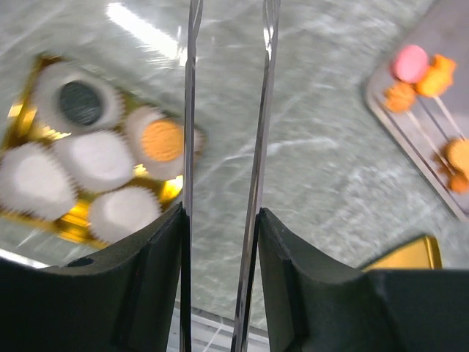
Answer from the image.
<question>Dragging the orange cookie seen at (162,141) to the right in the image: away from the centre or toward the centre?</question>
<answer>toward the centre</answer>
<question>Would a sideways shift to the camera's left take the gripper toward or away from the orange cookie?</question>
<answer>toward</answer>
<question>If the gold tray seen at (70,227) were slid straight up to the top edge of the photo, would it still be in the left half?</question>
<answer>yes</answer>
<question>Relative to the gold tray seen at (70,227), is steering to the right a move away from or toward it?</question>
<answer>away from</answer>
